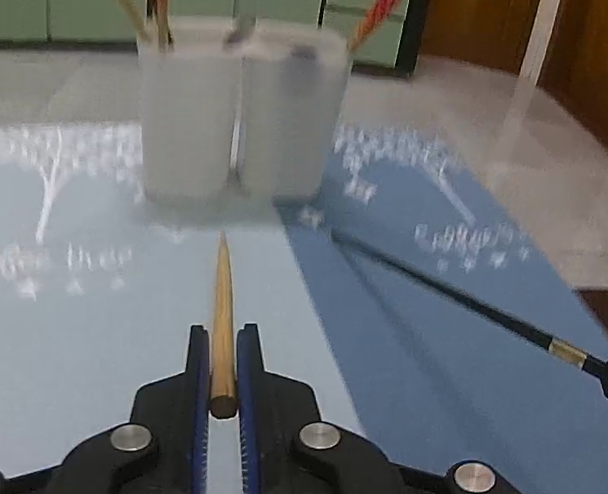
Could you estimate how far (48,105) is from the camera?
1.506 metres

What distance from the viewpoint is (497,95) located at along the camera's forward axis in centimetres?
236.7

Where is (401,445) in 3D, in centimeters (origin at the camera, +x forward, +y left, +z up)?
(24.6, -5.4, -10.4)

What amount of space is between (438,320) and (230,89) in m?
0.206

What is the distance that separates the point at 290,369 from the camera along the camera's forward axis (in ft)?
0.892

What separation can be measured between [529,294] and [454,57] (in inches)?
106.34

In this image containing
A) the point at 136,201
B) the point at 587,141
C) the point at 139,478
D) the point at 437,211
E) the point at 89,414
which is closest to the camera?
the point at 139,478

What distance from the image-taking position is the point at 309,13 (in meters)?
1.962

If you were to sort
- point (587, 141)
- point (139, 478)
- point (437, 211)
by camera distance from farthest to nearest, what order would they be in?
point (587, 141)
point (437, 211)
point (139, 478)

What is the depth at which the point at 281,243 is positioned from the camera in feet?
1.162

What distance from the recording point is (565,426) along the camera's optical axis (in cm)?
26.9

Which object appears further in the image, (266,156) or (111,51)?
(111,51)

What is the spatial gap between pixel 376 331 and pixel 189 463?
9.49 inches

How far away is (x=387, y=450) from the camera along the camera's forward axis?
24.3cm

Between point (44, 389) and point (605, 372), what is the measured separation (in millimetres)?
262

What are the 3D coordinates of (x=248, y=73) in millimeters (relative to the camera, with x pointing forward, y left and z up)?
(316, 35, 115)

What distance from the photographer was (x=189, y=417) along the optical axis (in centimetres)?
8.4

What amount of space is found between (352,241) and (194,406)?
0.948 feet

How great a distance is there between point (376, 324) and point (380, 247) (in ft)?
0.254

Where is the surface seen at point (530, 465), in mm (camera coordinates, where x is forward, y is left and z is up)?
(246, -132, -123)

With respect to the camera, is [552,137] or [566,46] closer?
[552,137]

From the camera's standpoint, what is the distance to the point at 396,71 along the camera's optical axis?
2.173 meters

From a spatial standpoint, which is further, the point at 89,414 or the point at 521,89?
the point at 521,89
